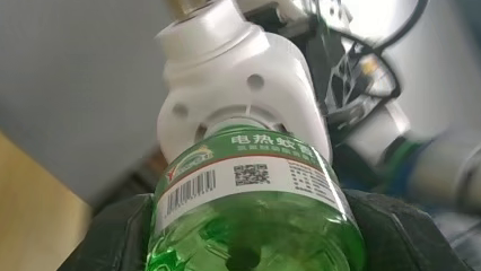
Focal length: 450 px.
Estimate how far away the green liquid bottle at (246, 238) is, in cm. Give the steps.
Physical size ≈ 3.8 cm
Edge pixels: (153, 227), (362, 253)
Size in the image = √((362 - 153)² + (253 - 227)²) = 211 px
Depth = focal length × physical size / size in the image = 450 × 3.8 / 211 = 8.1 cm
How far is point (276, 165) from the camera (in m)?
0.081
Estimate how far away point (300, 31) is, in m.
0.211
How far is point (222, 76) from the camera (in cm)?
12.5
